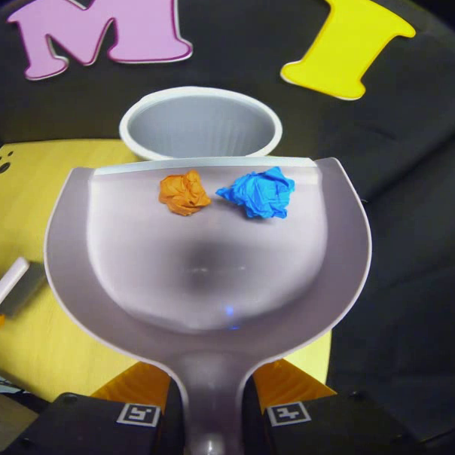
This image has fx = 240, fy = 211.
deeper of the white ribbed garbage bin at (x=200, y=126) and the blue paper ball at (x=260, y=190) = white ribbed garbage bin
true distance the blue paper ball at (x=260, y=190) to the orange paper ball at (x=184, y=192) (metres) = 0.054
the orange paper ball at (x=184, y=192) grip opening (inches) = 1.3
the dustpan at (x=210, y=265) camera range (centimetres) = 16.6
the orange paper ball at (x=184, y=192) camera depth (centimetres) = 16.9
